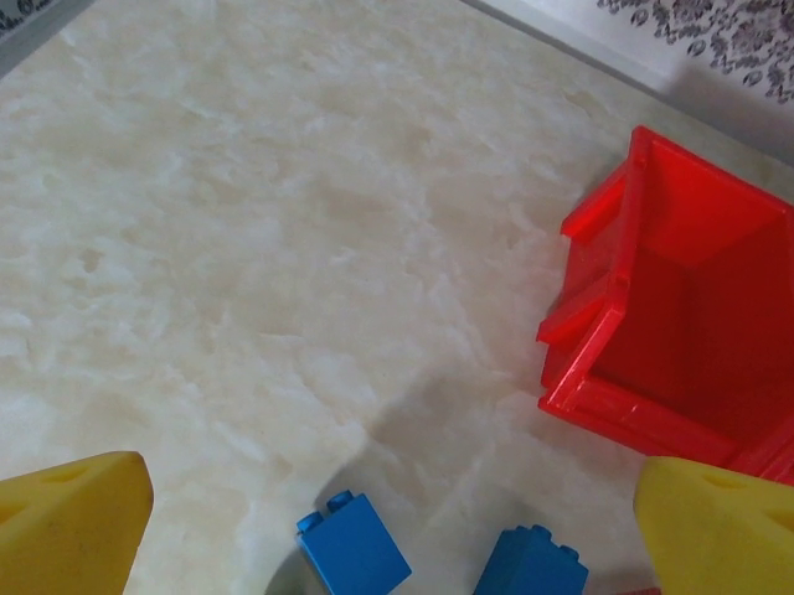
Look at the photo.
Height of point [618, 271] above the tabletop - 7.7 cm
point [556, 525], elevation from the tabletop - 0.0 cm
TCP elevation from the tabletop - 15.7 cm
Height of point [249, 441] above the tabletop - 0.0 cm
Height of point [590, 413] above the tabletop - 3.3 cm
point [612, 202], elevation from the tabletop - 5.4 cm
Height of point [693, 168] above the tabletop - 7.6 cm
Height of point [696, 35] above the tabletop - 5.1 cm
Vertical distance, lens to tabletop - 25.3 cm
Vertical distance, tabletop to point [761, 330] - 5.1 cm
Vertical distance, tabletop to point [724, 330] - 2.5 cm
